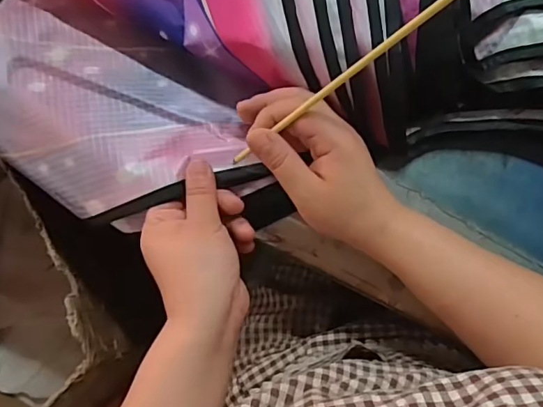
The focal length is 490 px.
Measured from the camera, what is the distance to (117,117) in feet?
1.352

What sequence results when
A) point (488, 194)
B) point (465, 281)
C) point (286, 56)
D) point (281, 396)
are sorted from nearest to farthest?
point (281, 396)
point (465, 281)
point (286, 56)
point (488, 194)

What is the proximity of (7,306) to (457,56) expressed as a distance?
1071mm

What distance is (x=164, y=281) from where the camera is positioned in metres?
0.366

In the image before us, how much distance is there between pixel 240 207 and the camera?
1.255 ft

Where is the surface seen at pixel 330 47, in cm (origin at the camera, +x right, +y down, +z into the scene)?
(4.3, -11.4, 35.0)

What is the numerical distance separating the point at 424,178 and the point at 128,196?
9.62 inches

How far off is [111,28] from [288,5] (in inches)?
6.64

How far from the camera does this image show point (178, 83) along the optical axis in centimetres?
42.7

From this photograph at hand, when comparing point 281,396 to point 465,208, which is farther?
point 465,208

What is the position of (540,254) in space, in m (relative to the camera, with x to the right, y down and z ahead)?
(0.230, 0.044, 0.390)

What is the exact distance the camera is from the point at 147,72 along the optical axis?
1.403ft

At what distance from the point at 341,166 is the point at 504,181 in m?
0.165

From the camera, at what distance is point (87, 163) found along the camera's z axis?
41.0cm

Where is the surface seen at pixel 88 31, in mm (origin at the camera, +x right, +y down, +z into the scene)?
(-153, -147, 436)

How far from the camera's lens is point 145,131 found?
40.8cm

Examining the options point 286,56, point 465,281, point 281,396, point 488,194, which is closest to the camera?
point 281,396

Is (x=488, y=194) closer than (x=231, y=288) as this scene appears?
No

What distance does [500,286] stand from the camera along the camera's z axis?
319mm

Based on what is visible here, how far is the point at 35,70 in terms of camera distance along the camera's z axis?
42.4cm

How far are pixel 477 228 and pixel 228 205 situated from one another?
0.692ft

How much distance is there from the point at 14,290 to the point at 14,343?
10.8cm
